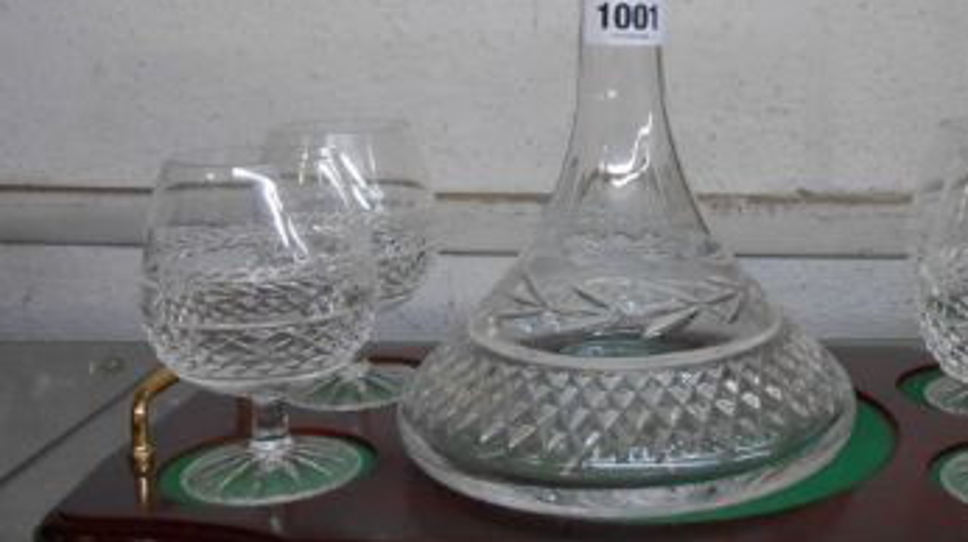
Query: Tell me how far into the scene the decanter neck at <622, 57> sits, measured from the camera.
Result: 72 cm
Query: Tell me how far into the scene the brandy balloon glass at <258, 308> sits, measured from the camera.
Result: 69 cm
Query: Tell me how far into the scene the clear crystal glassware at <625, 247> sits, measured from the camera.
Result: 73 cm
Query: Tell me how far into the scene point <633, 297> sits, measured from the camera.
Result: 72 cm
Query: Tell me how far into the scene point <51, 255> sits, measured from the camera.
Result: 95 cm
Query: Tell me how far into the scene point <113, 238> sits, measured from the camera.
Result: 94 cm
